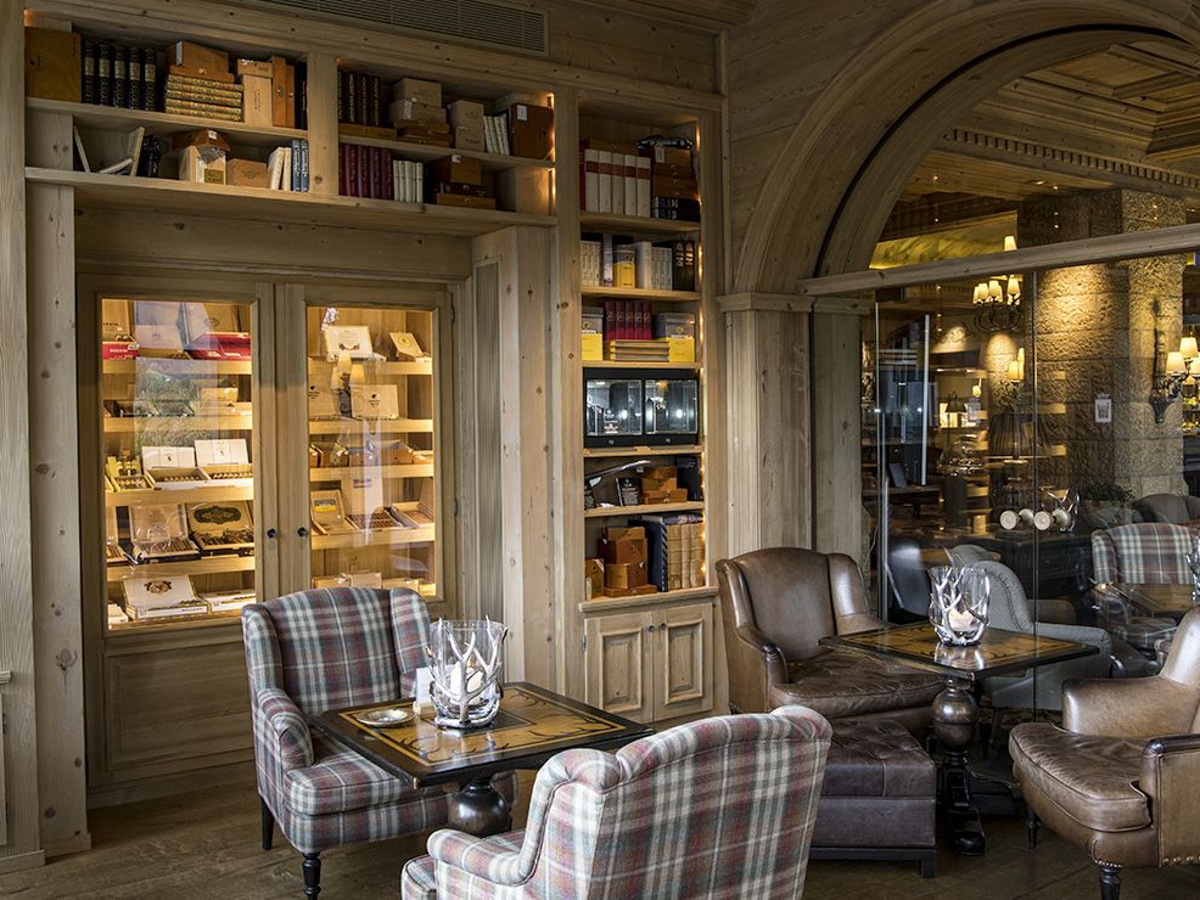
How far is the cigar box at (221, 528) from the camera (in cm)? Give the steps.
Edge pixels: (189, 528), (254, 528)
Actual size ≈ 29.8 cm
Apparent size = 254 − 189 = 65 px
Focal length ≈ 1190 px
Depth = focal length × actual size / apparent size = 1190 × 29.8 / 65 = 545.6 cm
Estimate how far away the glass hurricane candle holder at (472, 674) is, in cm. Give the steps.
Edge pixels: (466, 620), (466, 730)
Actual size ≈ 32.0 cm
Apparent size = 730 − 620 = 110 px
Depth = focal length × actual size / apparent size = 1190 × 32.0 / 110 = 346.2 cm
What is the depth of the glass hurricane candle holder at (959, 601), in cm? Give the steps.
Edge pixels: (959, 565), (959, 647)
Actual size ≈ 30.7 cm
Apparent size = 647 − 565 = 82 px
Depth = focal length × actual size / apparent size = 1190 × 30.7 / 82 = 445.5 cm
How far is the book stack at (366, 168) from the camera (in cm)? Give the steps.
Edge pixels: (366, 145), (366, 198)
Actual size ≈ 23.0 cm
Apparent size = 198 − 145 = 53 px
Depth = focal length × actual size / apparent size = 1190 × 23.0 / 53 = 516.4 cm
